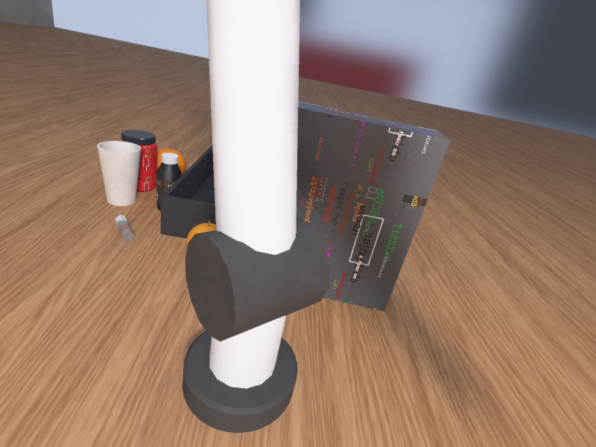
Which sits further from the lens, the battery at 124,228 or the box at 363,195?
Answer: the battery
Any idea how far the battery at 124,228 is from the cup at 120,170?
Answer: 13.0 centimeters
How much distance separates the camera from the cup at 120,170?
Answer: 65.6 centimeters
What's the distance to point 402,358 from the camera position?
Answer: 47.1 centimeters
